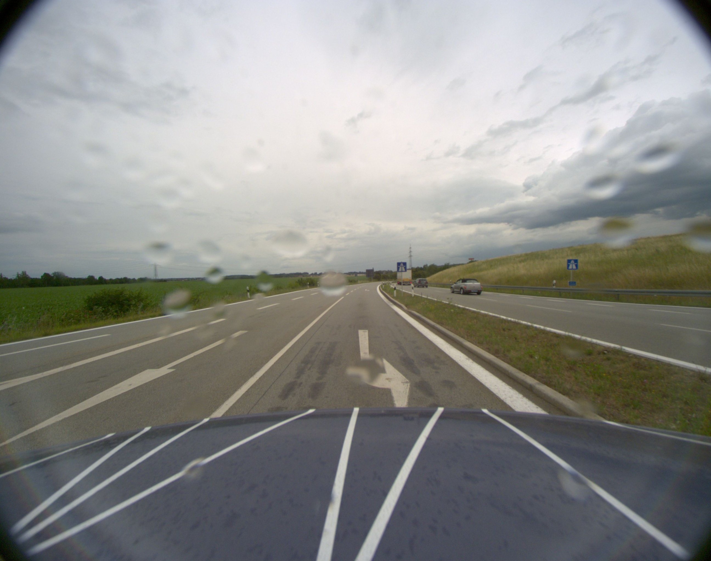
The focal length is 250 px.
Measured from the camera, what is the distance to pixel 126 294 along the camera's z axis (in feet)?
45.7

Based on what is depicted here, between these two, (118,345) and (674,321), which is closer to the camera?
(118,345)

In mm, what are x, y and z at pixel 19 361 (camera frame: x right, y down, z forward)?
(-7590, 1771, 5612)

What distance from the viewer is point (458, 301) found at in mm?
17061

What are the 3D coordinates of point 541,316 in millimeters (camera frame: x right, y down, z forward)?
(7490, 1343, 10147)

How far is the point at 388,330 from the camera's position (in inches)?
310

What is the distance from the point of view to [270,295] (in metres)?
24.5

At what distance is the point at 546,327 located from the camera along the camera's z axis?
7.82 metres

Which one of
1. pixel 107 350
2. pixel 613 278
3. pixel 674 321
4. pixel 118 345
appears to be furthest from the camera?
pixel 613 278

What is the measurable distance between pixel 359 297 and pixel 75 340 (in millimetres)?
15932

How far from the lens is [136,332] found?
27.8ft

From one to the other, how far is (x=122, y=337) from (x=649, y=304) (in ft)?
79.1

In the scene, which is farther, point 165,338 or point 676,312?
point 676,312

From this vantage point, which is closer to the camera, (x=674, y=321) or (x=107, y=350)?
(x=107, y=350)

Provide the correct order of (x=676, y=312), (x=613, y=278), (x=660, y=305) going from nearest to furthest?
(x=676, y=312), (x=660, y=305), (x=613, y=278)

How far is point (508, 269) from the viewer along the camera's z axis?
3959 cm

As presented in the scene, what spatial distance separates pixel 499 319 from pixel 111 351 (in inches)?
456

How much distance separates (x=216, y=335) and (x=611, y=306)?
61.8 ft

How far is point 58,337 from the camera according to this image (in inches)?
341

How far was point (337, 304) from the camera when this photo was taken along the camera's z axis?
15629 mm

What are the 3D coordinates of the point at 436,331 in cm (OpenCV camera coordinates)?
(226, 137, 714)

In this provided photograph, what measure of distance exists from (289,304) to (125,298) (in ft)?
28.0

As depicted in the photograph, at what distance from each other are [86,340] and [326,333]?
7407mm
